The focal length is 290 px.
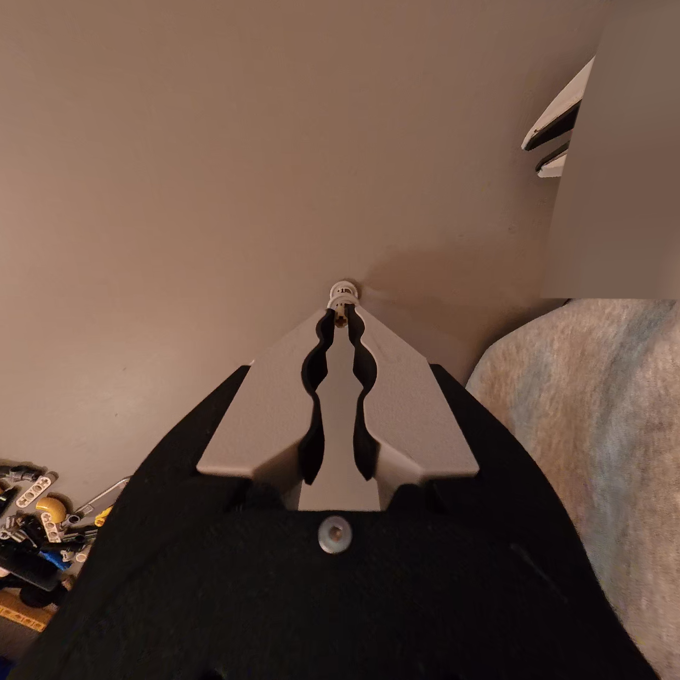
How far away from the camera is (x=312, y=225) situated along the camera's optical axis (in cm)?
18.6

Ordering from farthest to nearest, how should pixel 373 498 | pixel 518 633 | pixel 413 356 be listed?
pixel 373 498 > pixel 413 356 > pixel 518 633

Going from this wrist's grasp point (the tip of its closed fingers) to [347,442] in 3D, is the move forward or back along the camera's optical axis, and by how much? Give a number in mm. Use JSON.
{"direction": "forward", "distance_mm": 69}

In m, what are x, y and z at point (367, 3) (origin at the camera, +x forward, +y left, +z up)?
(0.162, -0.016, 0.192)

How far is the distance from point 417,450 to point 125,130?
22.7 cm

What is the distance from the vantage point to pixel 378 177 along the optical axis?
18.3 centimetres

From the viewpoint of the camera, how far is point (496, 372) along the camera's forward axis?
213 millimetres

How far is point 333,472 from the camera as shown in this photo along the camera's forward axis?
8.91 inches

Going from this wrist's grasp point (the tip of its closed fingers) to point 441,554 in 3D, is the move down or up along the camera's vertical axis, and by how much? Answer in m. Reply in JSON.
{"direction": "down", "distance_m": 0.050}

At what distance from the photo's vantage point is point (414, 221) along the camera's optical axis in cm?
19.1

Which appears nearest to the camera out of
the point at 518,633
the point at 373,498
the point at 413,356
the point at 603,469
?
the point at 518,633

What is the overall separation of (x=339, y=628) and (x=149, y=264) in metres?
0.206

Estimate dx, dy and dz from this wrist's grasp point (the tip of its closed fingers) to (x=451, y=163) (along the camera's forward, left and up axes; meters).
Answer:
(0.033, -0.072, 0.100)

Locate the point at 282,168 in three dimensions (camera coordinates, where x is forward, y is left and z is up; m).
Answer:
(0.177, 0.035, 0.106)

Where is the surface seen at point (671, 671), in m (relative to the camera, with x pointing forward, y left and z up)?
(0.129, -0.150, -0.150)

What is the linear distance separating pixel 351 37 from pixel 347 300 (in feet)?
0.497

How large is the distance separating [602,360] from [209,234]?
264 mm

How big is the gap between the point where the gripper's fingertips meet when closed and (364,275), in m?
0.055

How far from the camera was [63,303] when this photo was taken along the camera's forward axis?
0.182 metres

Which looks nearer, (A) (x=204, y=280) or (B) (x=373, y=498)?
(A) (x=204, y=280)

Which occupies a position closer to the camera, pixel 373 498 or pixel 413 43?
pixel 413 43

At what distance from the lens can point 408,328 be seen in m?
0.207

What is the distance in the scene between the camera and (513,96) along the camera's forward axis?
0.590 feet

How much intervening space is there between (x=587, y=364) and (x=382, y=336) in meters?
0.165

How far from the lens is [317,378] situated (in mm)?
108

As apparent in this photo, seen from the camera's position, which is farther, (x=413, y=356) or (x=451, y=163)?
(x=451, y=163)

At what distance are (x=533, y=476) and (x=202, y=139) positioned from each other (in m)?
0.222
